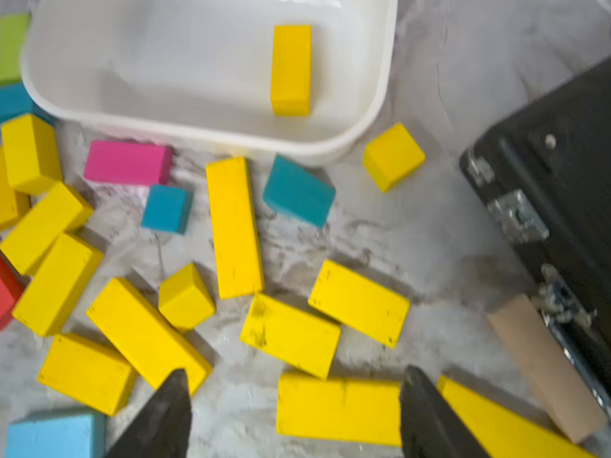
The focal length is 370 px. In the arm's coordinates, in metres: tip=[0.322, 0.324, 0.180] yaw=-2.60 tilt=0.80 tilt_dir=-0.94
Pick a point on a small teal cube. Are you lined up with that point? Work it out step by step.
Small teal cube: at (167, 213)
Spot straight below the gripper: (319, 345)
Gap right in the image ≈ -0.109 m
Gap up in the image ≈ 0.081 m
Image right, in the arm's axes = (cos(yaw), sin(yaw)) = (cos(-2.60), sin(-2.60)) = (-0.857, -0.516)
Image up, in the arm's axes = (-sin(yaw), cos(yaw)) = (0.516, -0.857)
Move = gap right × image right + gap up × image up = -0.109 × (-0.857, -0.516) + 0.081 × (0.516, -0.857) = (0.135, -0.013) m
Goal = tip + move = (0.322, 0.324) + (0.135, -0.013) = (0.457, 0.311) m
Distance to move = √(0.135² + (-0.013)²) = 0.136 m
Lined up (within 0.02 m)? 0.136 ≥ 0.02, so no
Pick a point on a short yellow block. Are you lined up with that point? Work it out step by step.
Short yellow block: at (86, 372)
Spot straight below the gripper: (319, 345)
Gap right in the image ≈ -0.154 m
Gap up in the image ≈ -0.019 m
Image right, in the arm's axes = (cos(yaw), sin(yaw)) = (cos(-2.60), sin(-2.60)) = (-0.857, -0.516)
Image up, in the arm's axes = (-sin(yaw), cos(yaw)) = (0.516, -0.857)
Move = gap right × image right + gap up × image up = -0.154 × (-0.857, -0.516) + (-0.019) × (0.516, -0.857) = (0.122, 0.096) m
Goal = tip + move = (0.322, 0.324) + (0.122, 0.096) = (0.444, 0.420) m
Distance to move = √(0.122² + 0.096²) = 0.155 m
Lined up (within 0.02 m)? 0.155 ≥ 0.02, so no
